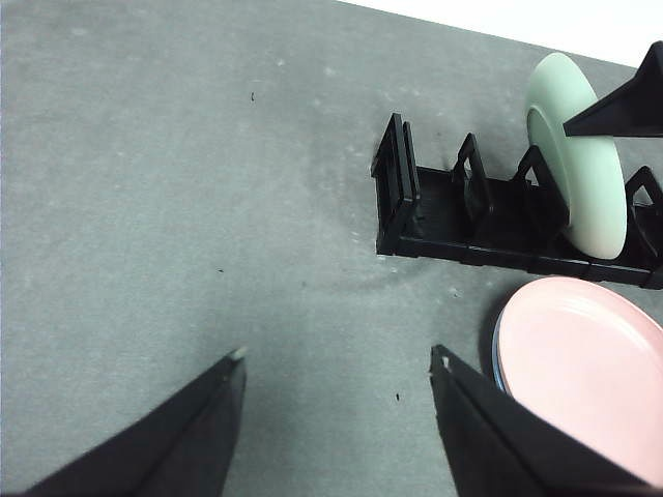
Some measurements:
What's the approach distance from the fingertips to the pink plate at (581, 351) in centimeters? Digits only.
Answer:
26.7
From the wrist camera view, is the pink plate at (581, 351) on the gripper's left side? Return a boolean.
Answer:
False
